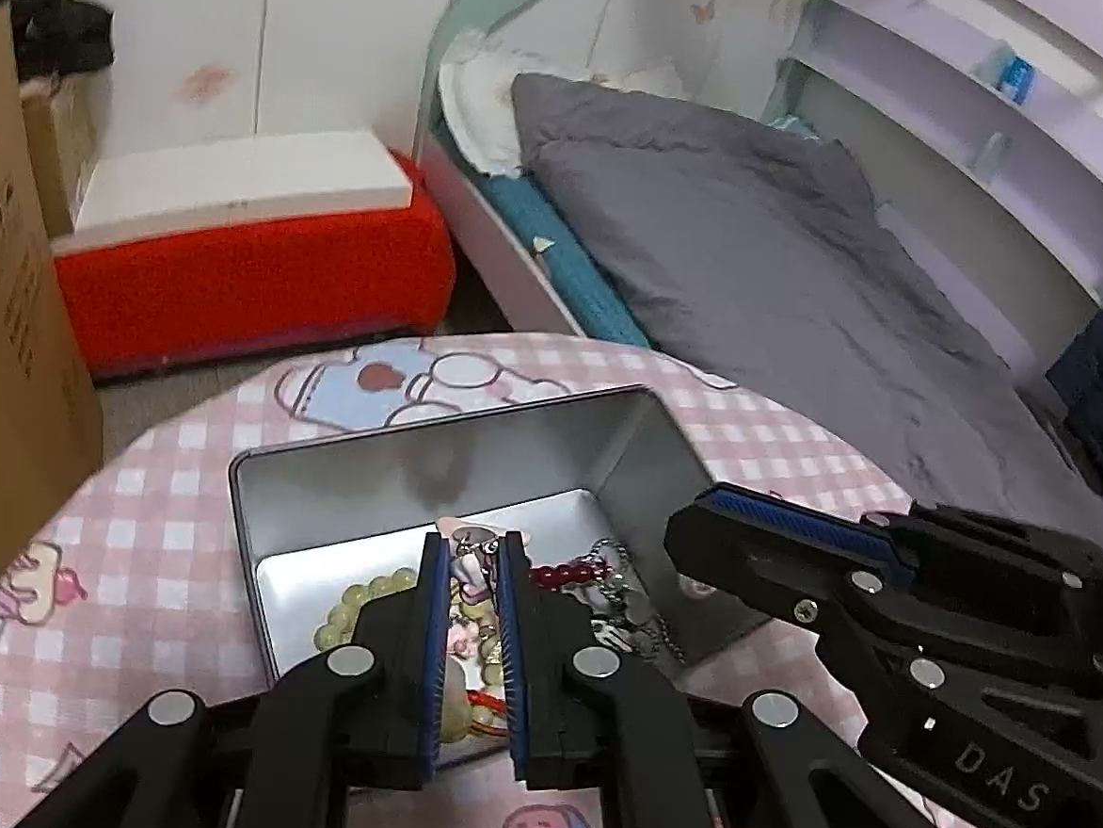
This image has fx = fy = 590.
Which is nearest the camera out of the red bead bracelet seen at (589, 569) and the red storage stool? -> The red bead bracelet.
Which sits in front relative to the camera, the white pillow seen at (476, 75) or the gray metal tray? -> The gray metal tray.
